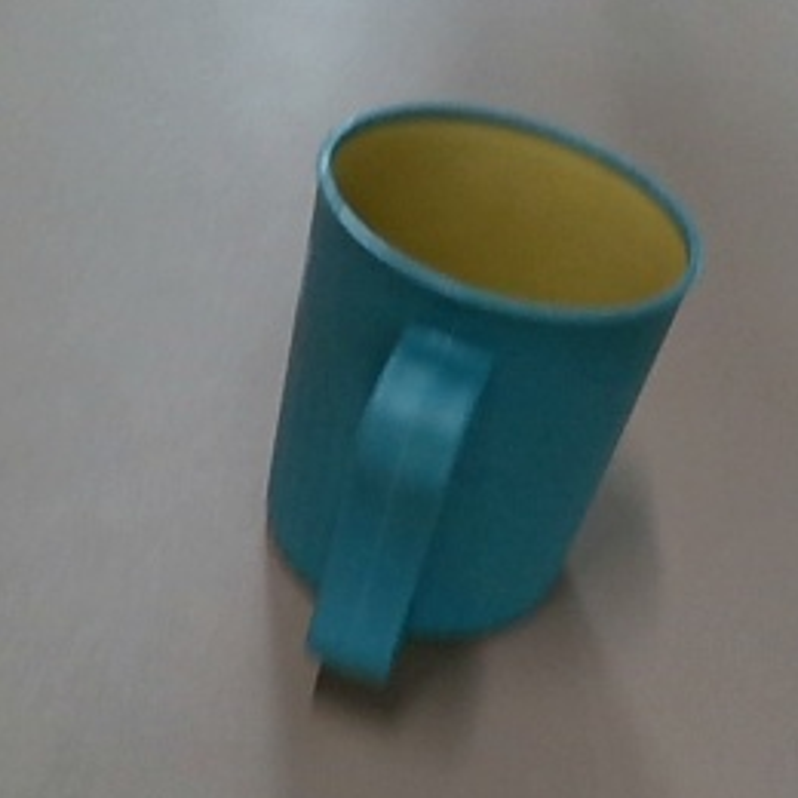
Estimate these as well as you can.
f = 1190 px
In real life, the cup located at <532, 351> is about 11.9 cm long.
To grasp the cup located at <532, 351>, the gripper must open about 7.1 cm.
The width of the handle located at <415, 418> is 1.7 cm.
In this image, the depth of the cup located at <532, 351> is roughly 22.1 cm.
